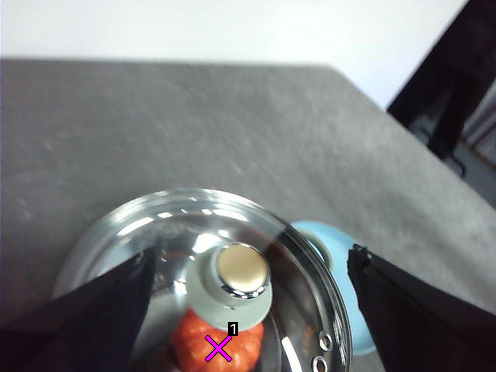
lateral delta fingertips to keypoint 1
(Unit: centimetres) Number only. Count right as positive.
-2.8
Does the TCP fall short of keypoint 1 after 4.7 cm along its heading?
Yes.
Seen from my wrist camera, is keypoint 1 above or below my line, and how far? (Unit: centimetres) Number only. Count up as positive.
-14.8
